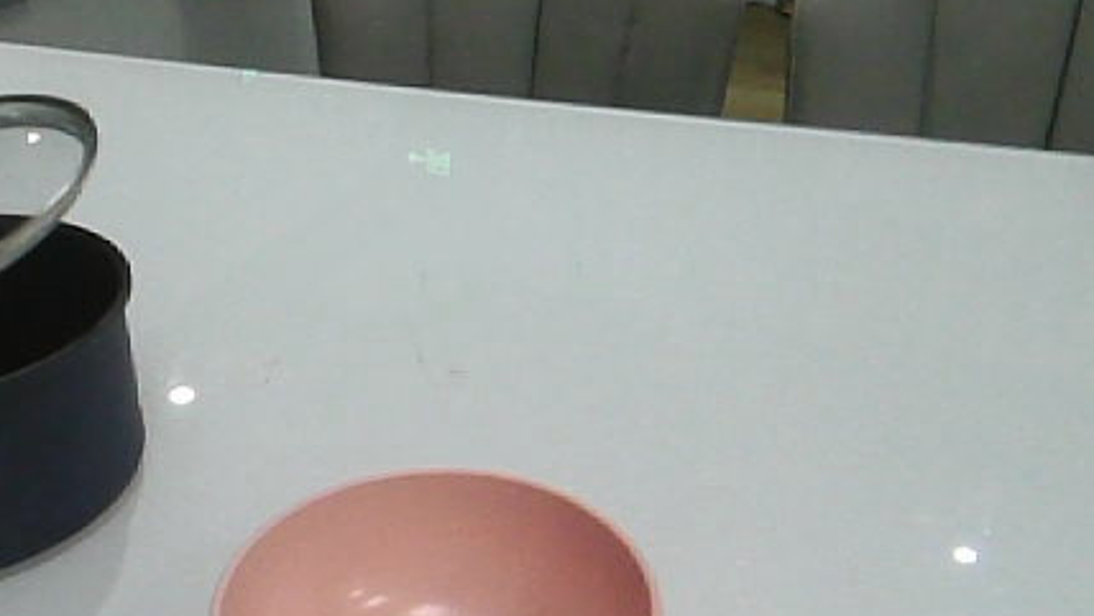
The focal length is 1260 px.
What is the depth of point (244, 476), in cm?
53.6
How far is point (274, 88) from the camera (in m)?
0.998
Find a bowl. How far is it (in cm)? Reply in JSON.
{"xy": [417, 563], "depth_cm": 43.8}
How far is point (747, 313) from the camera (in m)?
0.649
